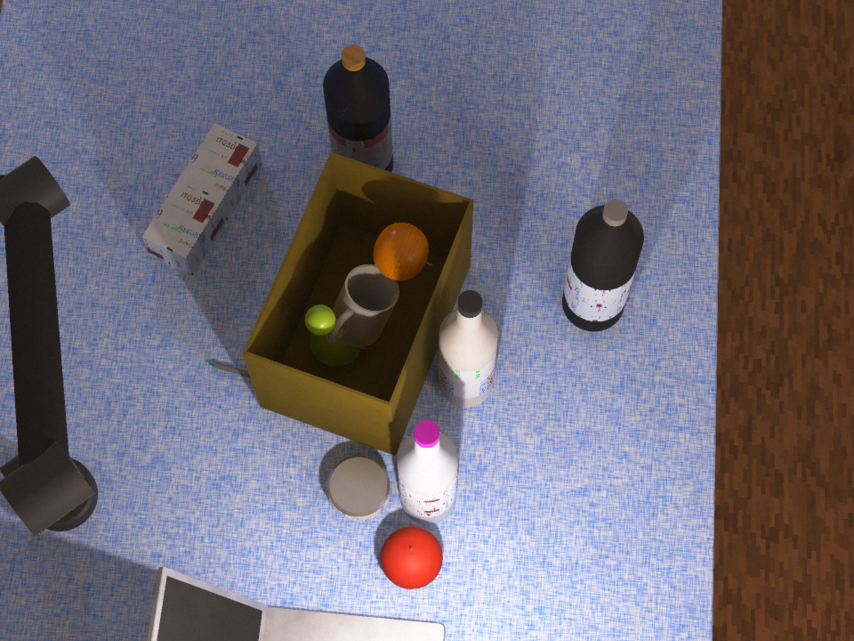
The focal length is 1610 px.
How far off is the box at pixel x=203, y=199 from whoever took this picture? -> It's 2.27 m away.
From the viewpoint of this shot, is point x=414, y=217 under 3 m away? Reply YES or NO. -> YES
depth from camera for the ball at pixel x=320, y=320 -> The ball at pixel x=320, y=320 sits about 2.07 m away.
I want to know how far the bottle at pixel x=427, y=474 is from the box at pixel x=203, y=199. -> Estimated: 0.56 m.
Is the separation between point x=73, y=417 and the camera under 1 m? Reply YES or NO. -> NO
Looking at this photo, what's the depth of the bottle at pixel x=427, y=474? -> Roughly 1.98 m.
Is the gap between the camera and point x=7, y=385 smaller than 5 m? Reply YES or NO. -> YES
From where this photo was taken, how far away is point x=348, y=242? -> Estimated at 2.31 m.
